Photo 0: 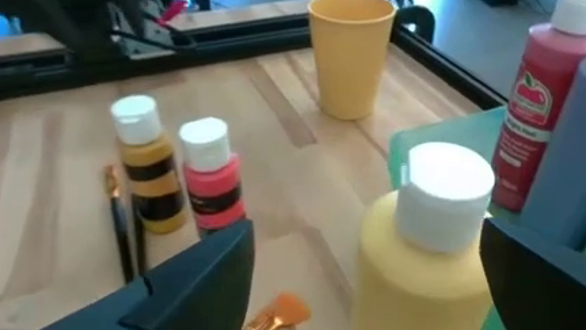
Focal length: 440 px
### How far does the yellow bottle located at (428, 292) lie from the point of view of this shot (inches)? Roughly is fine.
About 5 inches from the camera.

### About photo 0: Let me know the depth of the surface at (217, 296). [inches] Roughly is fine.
Roughly 3 inches.

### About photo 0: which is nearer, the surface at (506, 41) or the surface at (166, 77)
Pretty sure it's the surface at (166, 77).

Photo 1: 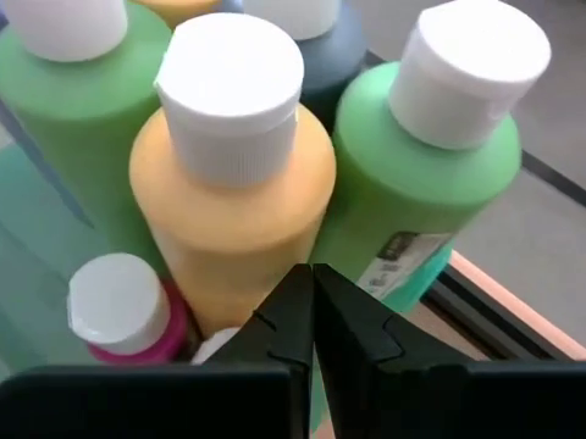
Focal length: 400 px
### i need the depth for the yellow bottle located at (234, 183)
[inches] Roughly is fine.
Somewhere near 3 inches.

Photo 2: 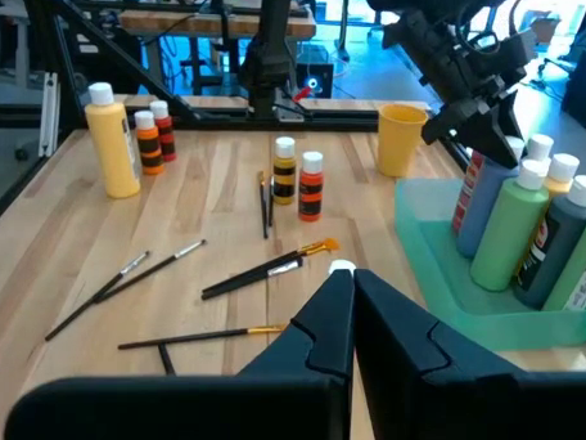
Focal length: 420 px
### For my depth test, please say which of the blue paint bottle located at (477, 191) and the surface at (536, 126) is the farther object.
It's the surface at (536, 126).

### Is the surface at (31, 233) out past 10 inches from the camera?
yes

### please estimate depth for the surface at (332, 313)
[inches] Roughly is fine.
Roughly 3 inches from the viewpoint.

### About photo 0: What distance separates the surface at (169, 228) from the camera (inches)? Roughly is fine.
Looks like 13 inches.

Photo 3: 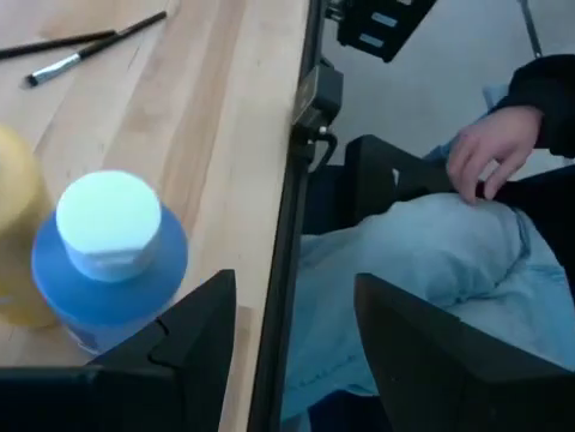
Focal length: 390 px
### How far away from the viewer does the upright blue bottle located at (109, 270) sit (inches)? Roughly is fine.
That's 5 inches.

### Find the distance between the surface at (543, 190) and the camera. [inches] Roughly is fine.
Roughly 23 inches from the viewpoint.

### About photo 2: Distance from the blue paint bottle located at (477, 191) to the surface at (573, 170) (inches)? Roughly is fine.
Approximately 4 inches.

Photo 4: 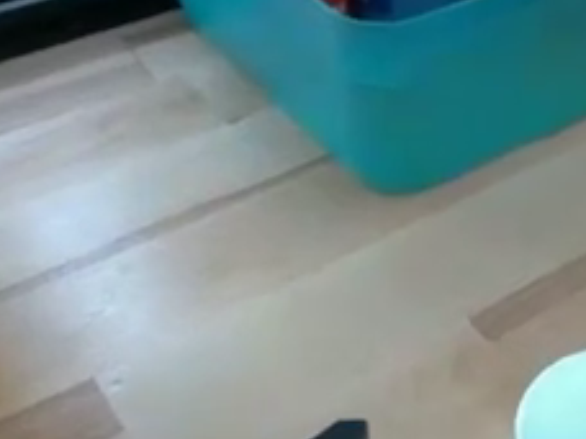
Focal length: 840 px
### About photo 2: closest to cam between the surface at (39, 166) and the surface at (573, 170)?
I'd say the surface at (573, 170).

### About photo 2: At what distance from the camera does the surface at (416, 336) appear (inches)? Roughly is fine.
I'd estimate 3 inches.

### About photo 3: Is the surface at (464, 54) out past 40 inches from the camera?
yes

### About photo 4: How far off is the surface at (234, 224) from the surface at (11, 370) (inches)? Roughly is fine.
It's about 3 inches.

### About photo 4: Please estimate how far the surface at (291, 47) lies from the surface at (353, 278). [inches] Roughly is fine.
Close to 3 inches.

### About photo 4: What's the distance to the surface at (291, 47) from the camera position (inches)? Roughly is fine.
12 inches.

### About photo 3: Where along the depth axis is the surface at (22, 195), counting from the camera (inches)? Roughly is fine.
It's 5 inches away.

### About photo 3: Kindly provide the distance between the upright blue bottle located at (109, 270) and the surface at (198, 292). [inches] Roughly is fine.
About 2 inches, straight-line.

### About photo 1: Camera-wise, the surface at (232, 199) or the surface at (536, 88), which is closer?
That would be the surface at (232, 199).

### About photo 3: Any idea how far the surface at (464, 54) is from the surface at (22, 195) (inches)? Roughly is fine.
Best guess: 100 inches.

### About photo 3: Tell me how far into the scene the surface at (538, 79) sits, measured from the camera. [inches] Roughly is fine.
Depth: 21 inches.

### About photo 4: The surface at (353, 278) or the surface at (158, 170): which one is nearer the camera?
That would be the surface at (353, 278).

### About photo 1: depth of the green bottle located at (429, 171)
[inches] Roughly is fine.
I'd estimate 4 inches.

